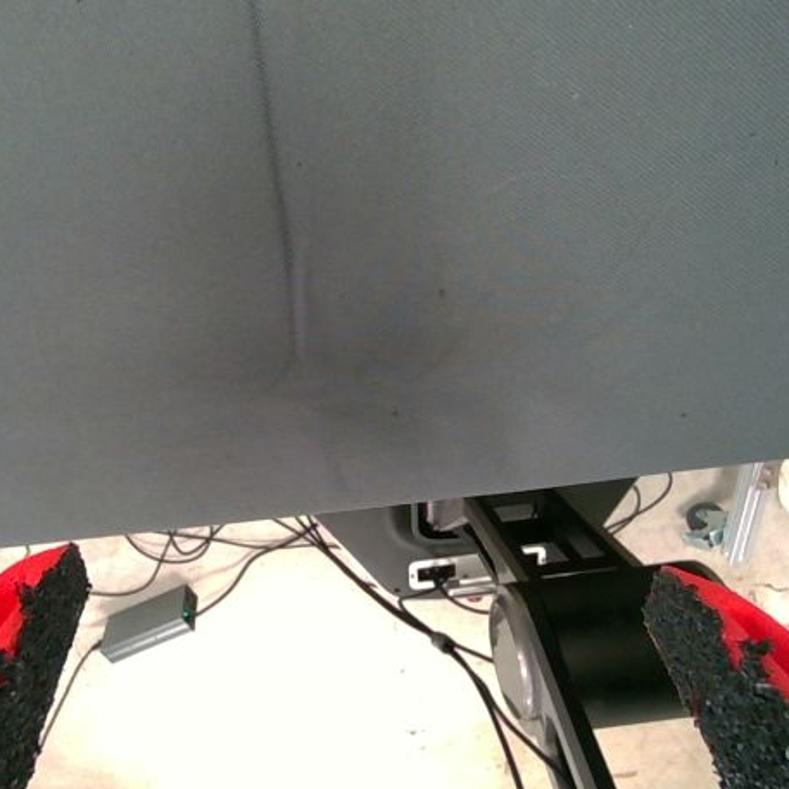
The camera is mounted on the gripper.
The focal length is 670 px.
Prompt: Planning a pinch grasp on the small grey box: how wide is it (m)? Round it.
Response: 0.1

